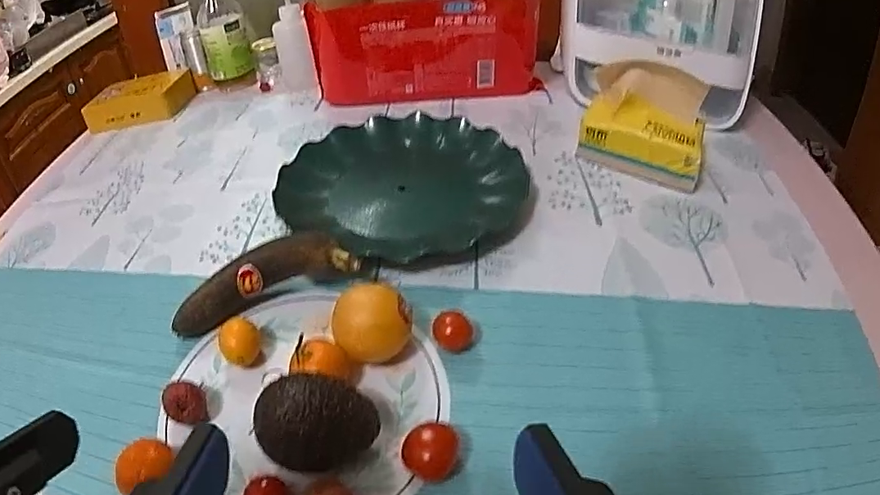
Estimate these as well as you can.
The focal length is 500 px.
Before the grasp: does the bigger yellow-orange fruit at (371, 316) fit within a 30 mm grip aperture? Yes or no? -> no
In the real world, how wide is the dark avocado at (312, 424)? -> 72 mm
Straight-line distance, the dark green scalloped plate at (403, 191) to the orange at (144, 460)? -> 330 mm
